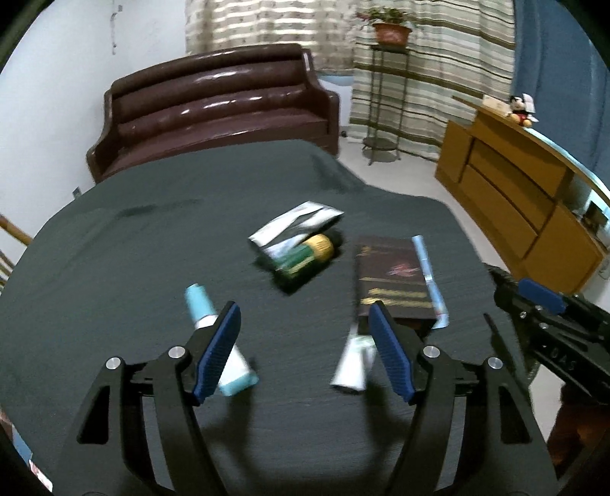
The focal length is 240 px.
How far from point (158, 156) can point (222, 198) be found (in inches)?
52.80

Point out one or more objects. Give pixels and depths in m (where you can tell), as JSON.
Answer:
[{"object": "cluttered dark table", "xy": [134, 244], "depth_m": 0.219}, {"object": "wooden sideboard", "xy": [522, 198]}, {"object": "pale blue packet", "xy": [429, 278]}, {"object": "dark box", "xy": [392, 282], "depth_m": 0.152}, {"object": "silver wrapper", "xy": [297, 225], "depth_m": 0.207}, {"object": "brown sofa", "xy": [212, 111], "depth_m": 1.515}]

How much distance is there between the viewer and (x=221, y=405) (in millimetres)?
117

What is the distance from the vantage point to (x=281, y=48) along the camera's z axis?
1437 mm

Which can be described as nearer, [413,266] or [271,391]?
[271,391]

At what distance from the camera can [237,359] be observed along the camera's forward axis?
13.8 centimetres

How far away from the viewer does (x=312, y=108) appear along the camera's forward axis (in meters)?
1.612

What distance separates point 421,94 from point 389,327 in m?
2.046

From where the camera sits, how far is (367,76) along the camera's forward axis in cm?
156.8

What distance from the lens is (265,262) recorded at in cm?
19.7

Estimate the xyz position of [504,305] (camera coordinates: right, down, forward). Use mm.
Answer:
(148, 44, 124)

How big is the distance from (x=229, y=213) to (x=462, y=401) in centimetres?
28.0

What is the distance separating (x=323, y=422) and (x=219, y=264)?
0.154 meters

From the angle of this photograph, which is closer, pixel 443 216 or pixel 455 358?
pixel 455 358

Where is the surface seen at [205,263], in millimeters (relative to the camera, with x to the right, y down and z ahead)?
(-92, 15, 202)

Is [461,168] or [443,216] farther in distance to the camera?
[461,168]

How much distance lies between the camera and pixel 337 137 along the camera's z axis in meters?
1.586

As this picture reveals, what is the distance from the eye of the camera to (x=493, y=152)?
2.842 ft
